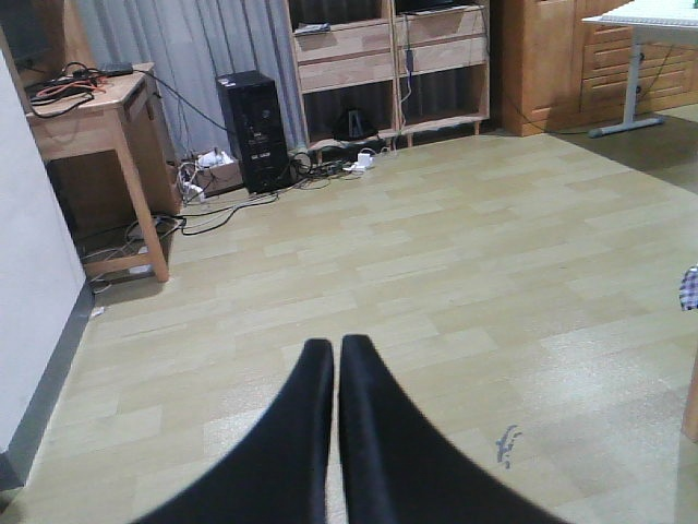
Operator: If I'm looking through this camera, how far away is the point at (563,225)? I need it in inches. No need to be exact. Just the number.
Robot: 87
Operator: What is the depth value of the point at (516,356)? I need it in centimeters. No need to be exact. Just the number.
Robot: 152
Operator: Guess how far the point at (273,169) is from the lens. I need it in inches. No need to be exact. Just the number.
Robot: 117
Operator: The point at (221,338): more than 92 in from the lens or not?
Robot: No
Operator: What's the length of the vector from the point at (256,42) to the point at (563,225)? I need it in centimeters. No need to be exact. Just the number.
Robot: 216
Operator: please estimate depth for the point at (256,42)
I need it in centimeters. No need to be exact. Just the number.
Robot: 335
